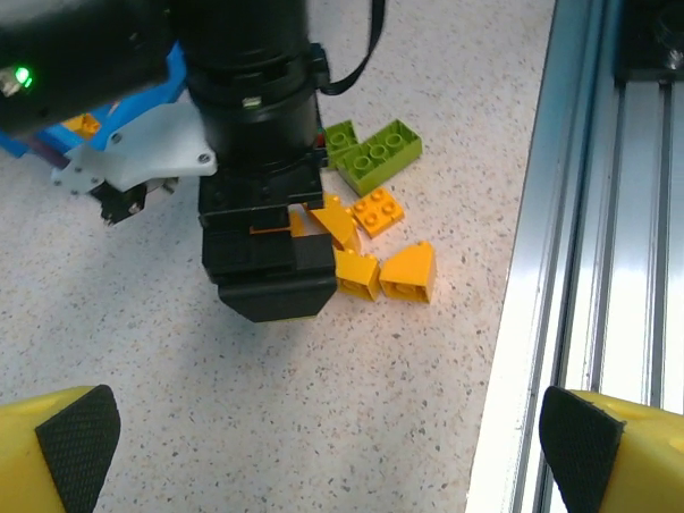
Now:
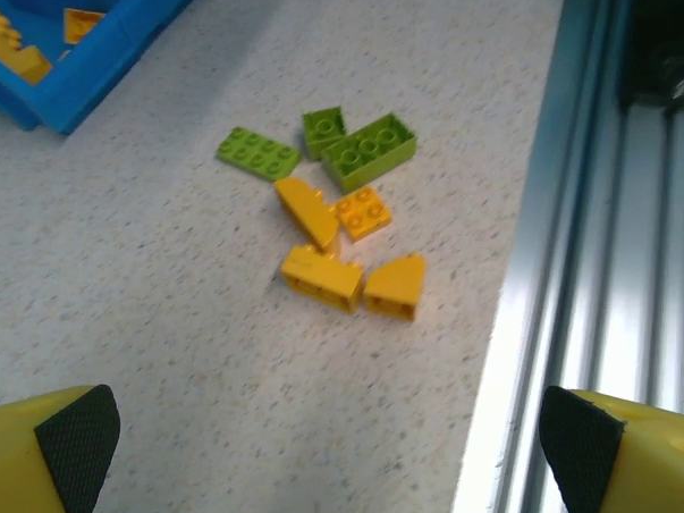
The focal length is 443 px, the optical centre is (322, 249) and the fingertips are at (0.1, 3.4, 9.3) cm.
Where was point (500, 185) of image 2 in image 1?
[503, 173]
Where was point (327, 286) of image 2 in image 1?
[348, 277]
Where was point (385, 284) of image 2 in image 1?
[397, 270]
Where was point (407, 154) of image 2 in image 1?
[415, 155]
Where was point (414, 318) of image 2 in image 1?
[429, 299]
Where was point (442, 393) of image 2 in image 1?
[459, 363]
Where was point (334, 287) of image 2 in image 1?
[353, 277]
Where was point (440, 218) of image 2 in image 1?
[449, 208]
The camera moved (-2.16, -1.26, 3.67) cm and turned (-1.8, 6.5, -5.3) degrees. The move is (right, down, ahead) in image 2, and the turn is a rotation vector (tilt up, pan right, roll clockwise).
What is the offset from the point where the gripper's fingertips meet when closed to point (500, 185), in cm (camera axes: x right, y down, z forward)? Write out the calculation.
Same point in image 1: (503, 173)
Lens distortion: small
Corrected for the turn = (503, 173) rotated by (1.8, -6.5, 5.3) degrees = (454, 176)
Shift in x = 454 − 500 = -46 px
Pixels from centre = 454 − 322 = 132 px
Depth = (focal length × move right − pixels from centre × move ahead) / shift = (443 × (-2.16) − 132 × 3.67) / (-46) = (-956.88 − 484.44) / (-46) = -1441.32 / (-46) = 31.3 cm
Right of the camera = (x − centre x) × depth / focal length = (500 − 322) × 31.3 / 443 = 12.6 cm
Down from the camera = (y − centre y) × depth / focal length = (185 − 249) × 31.3 / 443 = -4.5 cm
Offset = (right, down, depth) − fingertips = (12.6, -4.5, 31.3) − (0.1, 3.4, 9.3) = (12.5, -7.9, 22.0) cm
Would the fingertips close on that exact spot? no
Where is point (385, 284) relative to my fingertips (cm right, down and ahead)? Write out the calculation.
Same point in image 1: (397, 270)
Lens distortion: small
Corrected for the turn = (397, 270) rotated by (1.8, -6.5, 5.3) degrees = (344, 260)
Shift in x = 344 − 385 = -41 px
Pixels from centre = 344 − 322 = 22 px
Depth = (focal length × move right − pixels from centre × move ahead) / shift = (443 × (-2.16) − 22 × 3.67) / (-41) = (-956.88 − 80.74) / (-41) = -1037.62 / (-41) = 25.3 cm
Right of the camera = (x − centre x) × depth / focal length = (385 − 322) × 25.3 / 443 = 3.6 cm
Down from the camera = (y − centre y) × depth / focal length = (284 − 249) × 25.3 / 443 = 2.0 cm
Offset = (right, down, depth) − fingertips = (3.6, 2.0, 25.3) − (0.1, 3.4, 9.3) = (3.5, -1.4, 16.0) cm
Would the fingertips close on that exact spot? no
